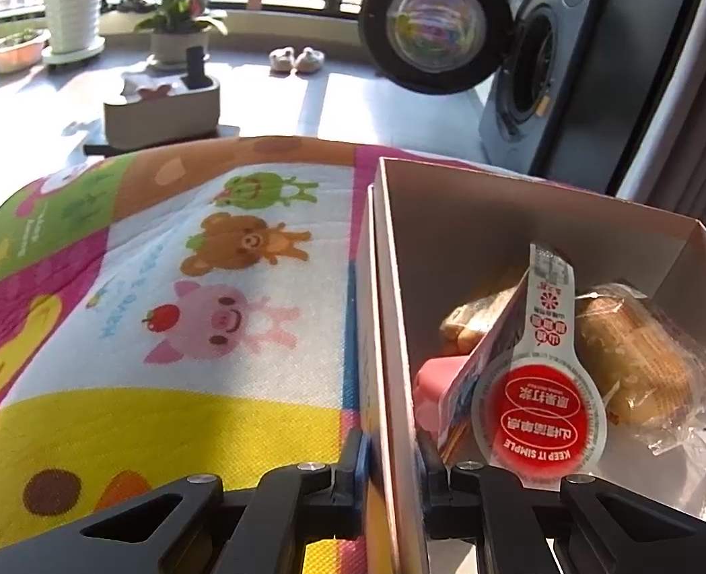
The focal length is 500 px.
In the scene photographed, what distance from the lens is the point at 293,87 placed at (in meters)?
1.883

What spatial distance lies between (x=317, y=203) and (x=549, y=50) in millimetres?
1212

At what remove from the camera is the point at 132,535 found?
0.232 feet

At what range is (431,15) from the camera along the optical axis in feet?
4.846

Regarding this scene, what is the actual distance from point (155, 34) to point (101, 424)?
2.176 metres

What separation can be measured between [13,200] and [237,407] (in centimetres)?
45.0

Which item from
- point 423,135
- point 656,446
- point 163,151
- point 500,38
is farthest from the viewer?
point 423,135

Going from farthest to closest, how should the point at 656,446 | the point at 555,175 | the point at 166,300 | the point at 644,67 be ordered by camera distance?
the point at 555,175
the point at 644,67
the point at 166,300
the point at 656,446

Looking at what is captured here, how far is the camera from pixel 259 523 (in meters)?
0.074

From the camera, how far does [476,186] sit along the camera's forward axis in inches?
9.27

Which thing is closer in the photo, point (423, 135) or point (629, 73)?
point (629, 73)

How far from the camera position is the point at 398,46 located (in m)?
1.540

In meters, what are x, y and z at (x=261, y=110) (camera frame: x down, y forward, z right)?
(-0.619, 1.680, -0.326)

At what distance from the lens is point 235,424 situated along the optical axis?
0.187 metres

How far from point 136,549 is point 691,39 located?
2.807 feet

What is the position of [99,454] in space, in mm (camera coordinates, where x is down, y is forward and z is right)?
(63, 171, -100)

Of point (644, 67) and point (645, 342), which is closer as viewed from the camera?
point (645, 342)

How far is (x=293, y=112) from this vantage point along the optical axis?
1.700 m

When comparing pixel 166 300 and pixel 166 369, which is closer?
pixel 166 369

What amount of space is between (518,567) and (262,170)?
31.2 cm

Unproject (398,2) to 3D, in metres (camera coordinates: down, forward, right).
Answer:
(-0.932, 1.456, 0.133)

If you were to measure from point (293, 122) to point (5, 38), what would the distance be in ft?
6.292

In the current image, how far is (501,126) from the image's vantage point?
1.486m
